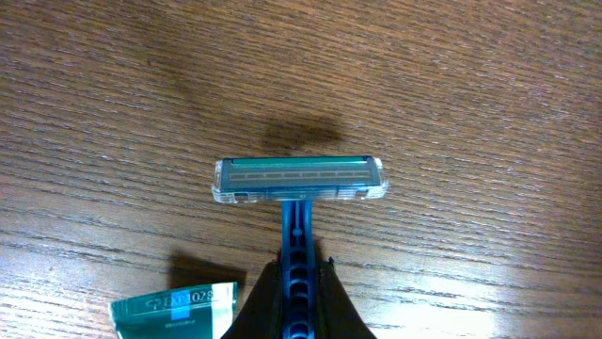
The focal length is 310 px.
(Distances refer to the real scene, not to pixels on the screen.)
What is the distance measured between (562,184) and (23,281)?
6.92 inches

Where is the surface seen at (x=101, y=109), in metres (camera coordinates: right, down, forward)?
(-0.059, -0.018, 0.089)

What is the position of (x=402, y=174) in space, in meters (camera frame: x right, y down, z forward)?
(0.032, 0.001, 0.097)

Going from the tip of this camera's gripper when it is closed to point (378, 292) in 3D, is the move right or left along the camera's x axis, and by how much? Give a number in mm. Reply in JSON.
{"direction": "right", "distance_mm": 27}

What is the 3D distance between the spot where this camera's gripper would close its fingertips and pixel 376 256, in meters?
0.027

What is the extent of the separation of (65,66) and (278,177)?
0.071m

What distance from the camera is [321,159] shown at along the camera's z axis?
0.257 ft

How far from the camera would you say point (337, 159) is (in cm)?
7.9

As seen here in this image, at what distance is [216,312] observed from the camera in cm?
9.2

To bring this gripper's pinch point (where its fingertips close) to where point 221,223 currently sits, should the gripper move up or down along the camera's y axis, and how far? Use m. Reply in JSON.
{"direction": "up", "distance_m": 0.017}

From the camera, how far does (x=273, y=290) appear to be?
2.92 inches

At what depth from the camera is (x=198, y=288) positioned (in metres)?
0.091

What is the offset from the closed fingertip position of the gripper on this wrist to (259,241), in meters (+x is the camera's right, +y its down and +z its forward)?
(-0.013, -0.011, 0.002)

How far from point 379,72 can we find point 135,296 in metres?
0.104

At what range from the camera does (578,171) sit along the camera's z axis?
0.100 meters

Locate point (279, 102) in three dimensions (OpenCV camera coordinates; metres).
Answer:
(-0.007, -0.020, 0.092)

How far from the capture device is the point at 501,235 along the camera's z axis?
10.2cm

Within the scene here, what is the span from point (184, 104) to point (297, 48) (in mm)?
37

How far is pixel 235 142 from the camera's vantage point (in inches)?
3.64

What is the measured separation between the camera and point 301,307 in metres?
0.082

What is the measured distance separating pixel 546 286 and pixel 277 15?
127 mm

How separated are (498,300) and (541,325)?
0.019 metres
